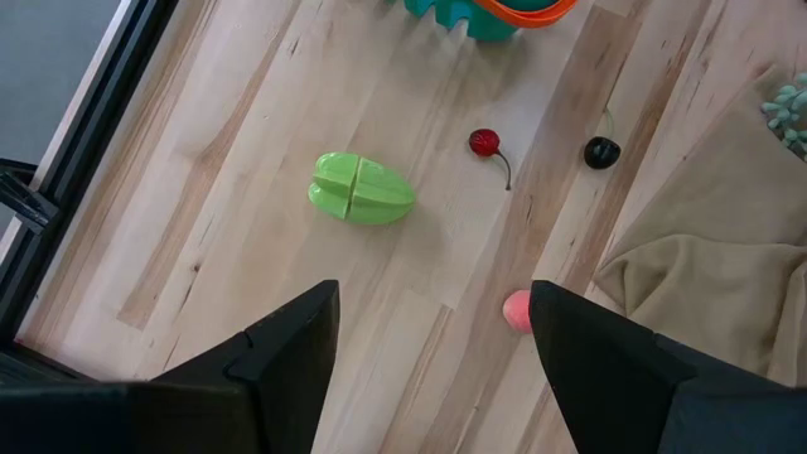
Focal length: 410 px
The length of the light green ridged fruit is about 7.7 cm.
The real-world width of the dark ball is close to 2.6 cm.
The estimated depth of the dark ball from the camera is 31.1 cm.
The width across the light green ridged fruit works out to 4.7 cm.
The distance between the lens and the red cherry is 31.6 cm.
